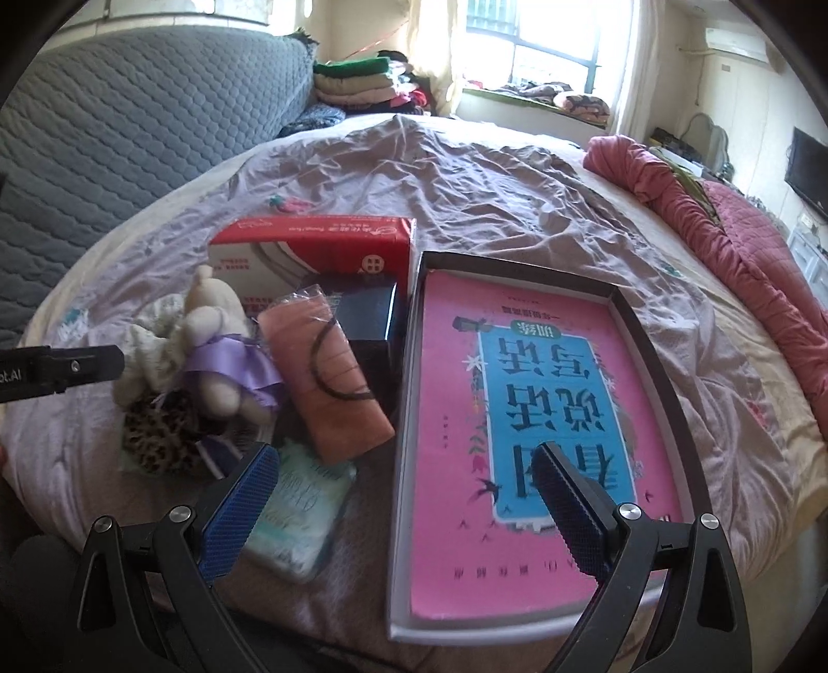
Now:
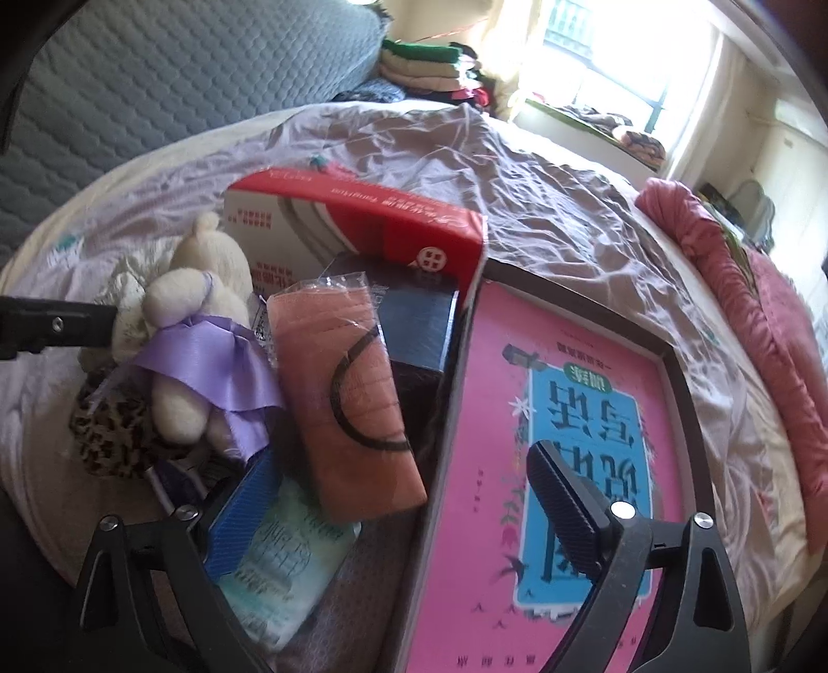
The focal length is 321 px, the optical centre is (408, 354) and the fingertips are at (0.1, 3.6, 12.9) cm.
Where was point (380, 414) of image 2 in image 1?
[347, 375]
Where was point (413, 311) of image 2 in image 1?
[364, 305]
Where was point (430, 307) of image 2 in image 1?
[376, 298]
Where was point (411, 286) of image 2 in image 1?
[364, 288]
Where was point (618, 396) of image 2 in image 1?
[568, 339]
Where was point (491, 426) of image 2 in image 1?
[449, 382]
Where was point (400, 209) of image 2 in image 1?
[343, 231]
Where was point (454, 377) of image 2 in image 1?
[404, 346]
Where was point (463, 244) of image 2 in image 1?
[395, 246]
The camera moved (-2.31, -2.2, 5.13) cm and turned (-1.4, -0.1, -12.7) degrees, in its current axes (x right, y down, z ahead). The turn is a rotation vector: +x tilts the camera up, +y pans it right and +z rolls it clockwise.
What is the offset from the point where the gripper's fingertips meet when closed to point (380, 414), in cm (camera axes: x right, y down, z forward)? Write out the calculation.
Match in image 1: (347, 375)
Lens distortion: small
With the camera's turn undone = (347, 375) rotated by (1.4, 0.1, 12.7) degrees = (345, 353)
Shift in y = 353 − 414 = -61 px
Pixels from centre = 353 − 354 = -1 px
Depth = (focal length × move down − pixels from centre × move ahead) ÷ shift = (321 × (-2.2) − (-1) × 5.13) ÷ (-61) = (-706.2 − (-5.13)) ÷ (-61) = -701.07 ÷ (-61) = 11.5 cm
Right of the camera = (x − centre x) × depth ÷ focal length = (380 − 408) × 11.5 ÷ 321 = -1.0 cm
Down from the camera = (y − centre y) × depth ÷ focal length = (414 − 354) × 11.5 ÷ 321 = 2.1 cm
Offset = (right, down, depth) − fingertips = (-1.0, 2.1, 11.5) − (0.1, 3.6, 12.9) = (-1.1, -1.5, -1.4) cm
Would the fingertips close on that exact spot? maybe
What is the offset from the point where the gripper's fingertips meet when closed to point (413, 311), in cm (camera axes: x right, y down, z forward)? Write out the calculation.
Match in image 1: (364, 305)
Lens distortion: small
With the camera's turn undone = (364, 305) rotated by (1.4, 0.1, 12.7) degrees = (377, 289)
Shift in x = 377 − 413 = -36 px
Pixels from centre = 377 − 408 = -31 px
Depth = (focal length × move right − pixels from centre × move ahead) ÷ shift = (321 × (-2.31) − (-31) × 5.13) ÷ (-36) = (-741.51 − (-159.03)) ÷ (-36) = -582.48 ÷ (-36) = 16.2 cm
Right of the camera = (x − centre x) × depth ÷ focal length = (413 − 408) × 16.2 ÷ 321 = 0.3 cm
Down from the camera = (y − centre y) × depth ÷ focal length = (311 − 354) × 16.2 ÷ 321 = -2.2 cm
Offset = (right, down, depth) − fingertips = (0.3, -2.2, 16.2) − (0.1, 3.6, 12.9) = (0.2, -5.8, 3.3) cm
Would the fingertips close on that exact spot? no
